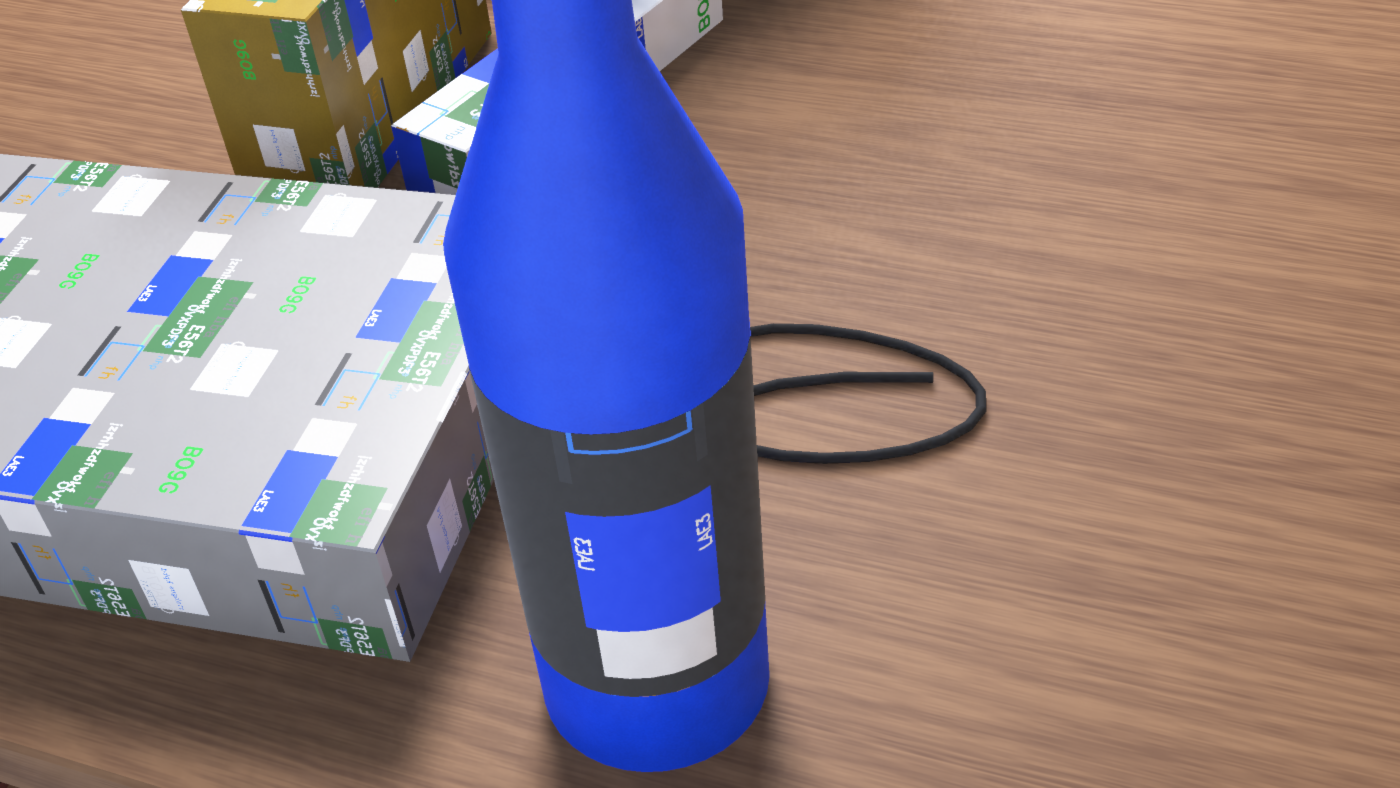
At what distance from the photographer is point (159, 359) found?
1.832 ft

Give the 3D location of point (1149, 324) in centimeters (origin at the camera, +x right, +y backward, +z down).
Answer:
(18.4, -62.4, -2.8)

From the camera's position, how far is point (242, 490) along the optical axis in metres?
0.506

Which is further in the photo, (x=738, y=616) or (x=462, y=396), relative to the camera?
(x=462, y=396)

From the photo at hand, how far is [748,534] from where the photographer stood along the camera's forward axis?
1.442ft

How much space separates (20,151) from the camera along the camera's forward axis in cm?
77.7

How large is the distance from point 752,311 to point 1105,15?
298mm

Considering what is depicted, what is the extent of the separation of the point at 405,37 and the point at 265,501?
31.3 centimetres

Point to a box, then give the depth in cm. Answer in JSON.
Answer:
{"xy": [326, 78], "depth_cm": 67.0}

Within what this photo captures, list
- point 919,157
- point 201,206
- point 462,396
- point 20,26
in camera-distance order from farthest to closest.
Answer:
point 20,26 > point 919,157 > point 201,206 > point 462,396

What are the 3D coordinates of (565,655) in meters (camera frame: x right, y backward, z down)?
(-0.040, -0.454, 0.078)

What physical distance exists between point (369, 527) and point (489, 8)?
0.447 m

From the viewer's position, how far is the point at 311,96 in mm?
675

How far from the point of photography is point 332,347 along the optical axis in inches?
21.93

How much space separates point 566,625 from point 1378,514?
0.976ft

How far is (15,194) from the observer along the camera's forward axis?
0.644 meters

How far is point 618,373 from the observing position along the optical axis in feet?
1.210

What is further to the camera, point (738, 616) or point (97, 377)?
point (97, 377)
